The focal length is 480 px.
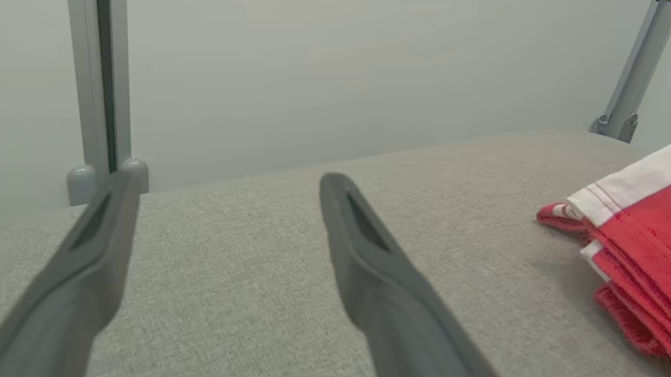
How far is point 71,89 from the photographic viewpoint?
0.52 m

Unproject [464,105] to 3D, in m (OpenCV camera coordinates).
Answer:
(0.225, -0.149, 0.901)

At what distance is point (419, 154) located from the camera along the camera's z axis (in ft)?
1.61

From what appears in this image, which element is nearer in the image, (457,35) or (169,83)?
(169,83)

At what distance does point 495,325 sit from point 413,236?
79 mm

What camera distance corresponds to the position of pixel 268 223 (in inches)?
12.89

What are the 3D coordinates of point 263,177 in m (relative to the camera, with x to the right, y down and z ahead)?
(-0.061, -0.009, 0.395)

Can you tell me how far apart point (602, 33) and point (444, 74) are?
1.232 ft

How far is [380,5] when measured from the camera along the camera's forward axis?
69.8 centimetres

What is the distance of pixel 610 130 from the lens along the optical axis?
1.14 m

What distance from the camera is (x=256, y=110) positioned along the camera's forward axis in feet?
2.23

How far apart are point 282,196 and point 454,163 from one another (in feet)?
0.60

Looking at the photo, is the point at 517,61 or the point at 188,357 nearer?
the point at 188,357

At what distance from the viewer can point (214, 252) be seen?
0.946 ft

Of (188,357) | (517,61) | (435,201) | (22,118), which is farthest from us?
(517,61)

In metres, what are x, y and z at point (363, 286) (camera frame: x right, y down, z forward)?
(0.004, 0.017, 0.084)

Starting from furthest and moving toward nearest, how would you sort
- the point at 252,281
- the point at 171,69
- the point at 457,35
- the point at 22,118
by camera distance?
the point at 457,35 > the point at 171,69 > the point at 22,118 > the point at 252,281

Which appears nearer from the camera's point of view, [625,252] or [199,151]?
[625,252]

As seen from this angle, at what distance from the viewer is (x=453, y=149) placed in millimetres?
519

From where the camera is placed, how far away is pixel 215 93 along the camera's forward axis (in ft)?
2.08

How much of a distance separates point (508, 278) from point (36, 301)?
0.29 m

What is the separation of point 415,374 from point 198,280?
0.708ft

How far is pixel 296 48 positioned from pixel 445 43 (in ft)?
0.89
